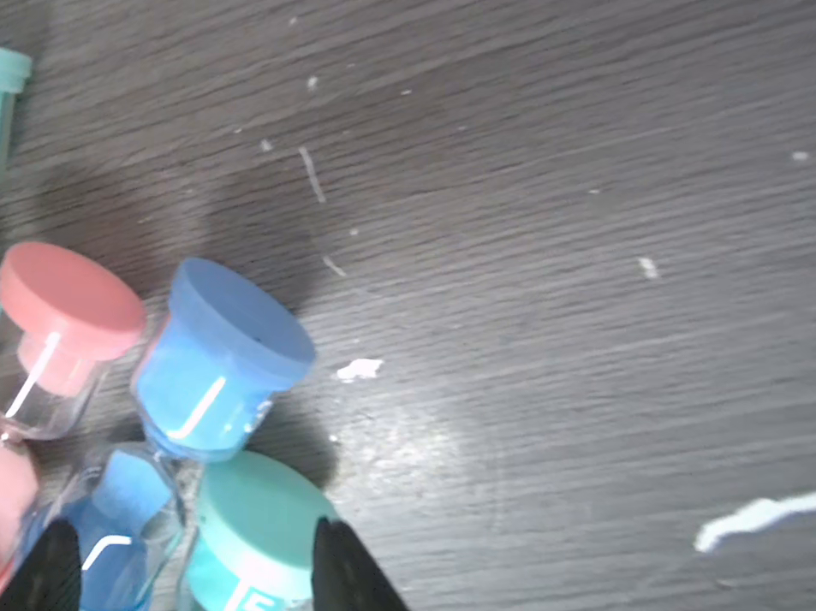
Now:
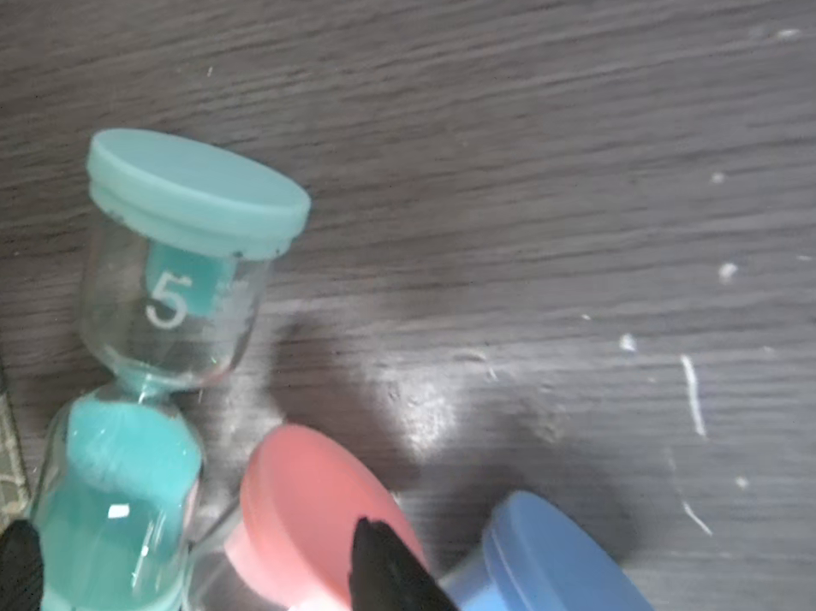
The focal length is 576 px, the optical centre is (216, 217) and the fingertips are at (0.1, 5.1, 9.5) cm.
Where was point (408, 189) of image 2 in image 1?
[114, 60]
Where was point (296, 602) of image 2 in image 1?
[49, 335]
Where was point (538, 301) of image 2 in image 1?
[206, 125]
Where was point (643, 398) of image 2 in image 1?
[283, 183]
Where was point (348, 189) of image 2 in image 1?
[76, 67]
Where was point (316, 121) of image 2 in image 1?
[49, 22]
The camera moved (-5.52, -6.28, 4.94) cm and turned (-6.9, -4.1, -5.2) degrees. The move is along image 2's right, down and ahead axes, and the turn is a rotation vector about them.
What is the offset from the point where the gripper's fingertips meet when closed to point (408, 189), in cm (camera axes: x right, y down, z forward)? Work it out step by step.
Match in image 1: (114, 60)
Lens distortion: small
Without the rotation = (114, 60) rotated by (6.9, 4.1, 5.2) degrees = (171, -23)
Shift in x = 171 - 408 = -237 px
Pixels from centre = 171 - 216 = -45 px
Depth = (focal length * move right - pixels from centre * move ahead) / shift = (576 * (-5.52) - (-45) * 4.94) / (-237) = (-3179.52 - (-222.3)) / (-237) = -2957.22 / (-237) = 12.5 cm
Right of the camera = (x - centre x) * depth / focal length = (408 - 216) * 12.5 / 576 = 4.2 cm
Down from the camera = (y - centre y) * depth / focal length = (189 - 217) * 12.5 / 576 = -0.6 cm
Offset = (right, down, depth) - fingertips = (4.2, -0.6, 12.5) - (0.1, 5.1, 9.5) = (4.1, -5.7, 3.0) cm
Between the fingers? no
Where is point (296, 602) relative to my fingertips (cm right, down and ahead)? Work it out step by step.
Match in image 1: (49, 335)
Lens distortion: small
Without the rotation = (49, 335) rotated by (6.9, 4.1, 5.2) degrees = (89, 250)
Shift in y = 250 - 602 = -352 px
Pixels from centre = 250 - 217 = 33 px
Depth = (focal length * move down - pixels from centre * move ahead) / shift = (576 * (-6.28) - 33 * 4.94) / (-352) = (-3617.28 - 163.02) / (-352) = -3780.3 / (-352) = 10.7 cm
Right of the camera ≈ 1.5 cm
Down from the camera ≈ 6.7 cm
Offset = (right, down, depth) - fingertips = (1.5, 6.7, 10.7) - (0.1, 5.1, 9.5) = (1.4, 1.6, 1.2) cm
Between the fingers? no
